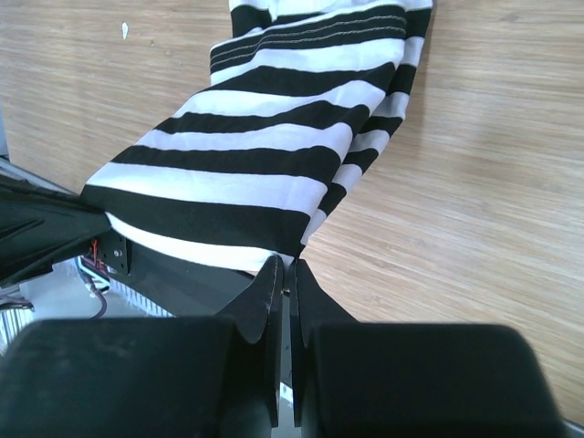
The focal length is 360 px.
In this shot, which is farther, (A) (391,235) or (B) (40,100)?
(B) (40,100)

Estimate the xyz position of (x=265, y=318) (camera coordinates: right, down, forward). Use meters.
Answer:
(-0.006, 0.022, 0.080)

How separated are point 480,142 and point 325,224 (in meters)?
0.136

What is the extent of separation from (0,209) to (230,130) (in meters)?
0.136

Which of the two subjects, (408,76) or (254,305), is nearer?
(254,305)

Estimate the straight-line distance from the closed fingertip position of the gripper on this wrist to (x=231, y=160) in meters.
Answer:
0.066

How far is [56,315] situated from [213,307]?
1.469ft

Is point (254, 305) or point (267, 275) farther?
point (267, 275)

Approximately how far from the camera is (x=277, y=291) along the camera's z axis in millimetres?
103

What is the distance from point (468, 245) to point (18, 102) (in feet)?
2.168

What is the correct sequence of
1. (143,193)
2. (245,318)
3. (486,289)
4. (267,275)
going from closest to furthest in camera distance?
(245,318)
(267,275)
(143,193)
(486,289)

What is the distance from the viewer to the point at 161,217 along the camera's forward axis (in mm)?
182

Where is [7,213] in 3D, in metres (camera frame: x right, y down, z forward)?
(-0.162, -0.003, 0.200)

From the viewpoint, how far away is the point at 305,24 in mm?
245

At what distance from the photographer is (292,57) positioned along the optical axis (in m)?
0.231

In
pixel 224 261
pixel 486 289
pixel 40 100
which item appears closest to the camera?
pixel 224 261

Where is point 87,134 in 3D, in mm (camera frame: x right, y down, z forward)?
(-275, -112, 473)

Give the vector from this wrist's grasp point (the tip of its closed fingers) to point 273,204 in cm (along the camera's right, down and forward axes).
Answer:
(-0.6, -2.4, 0.2)

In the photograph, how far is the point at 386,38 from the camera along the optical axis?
0.209 m

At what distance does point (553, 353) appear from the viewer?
0.242 metres

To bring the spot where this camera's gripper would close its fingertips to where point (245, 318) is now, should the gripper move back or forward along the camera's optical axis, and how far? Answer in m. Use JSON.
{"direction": "back", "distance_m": 0.070}

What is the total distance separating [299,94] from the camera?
0.693 feet

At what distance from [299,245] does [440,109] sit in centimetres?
16.1

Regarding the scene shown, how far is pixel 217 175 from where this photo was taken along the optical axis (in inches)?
7.04

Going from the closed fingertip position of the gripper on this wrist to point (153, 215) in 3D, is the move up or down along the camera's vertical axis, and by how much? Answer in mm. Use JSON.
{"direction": "up", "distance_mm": 19}

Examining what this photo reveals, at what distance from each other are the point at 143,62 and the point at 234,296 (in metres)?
0.271

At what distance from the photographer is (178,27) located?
0.342 m
